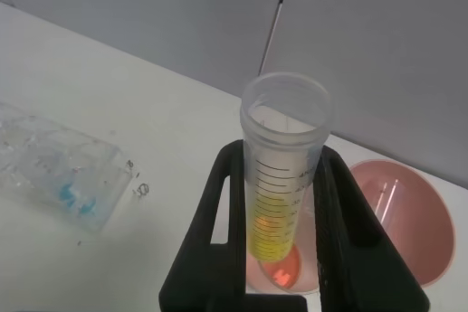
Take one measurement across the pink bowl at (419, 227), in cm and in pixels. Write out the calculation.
Real size ≈ 13.7 cm
Edge pixels: (380, 160), (446, 268)
Size in the image = √((446 − 380)² + (268 − 160)²) = 127 px
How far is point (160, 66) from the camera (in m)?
0.451
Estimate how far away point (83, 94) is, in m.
0.408
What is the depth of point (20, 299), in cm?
29.6
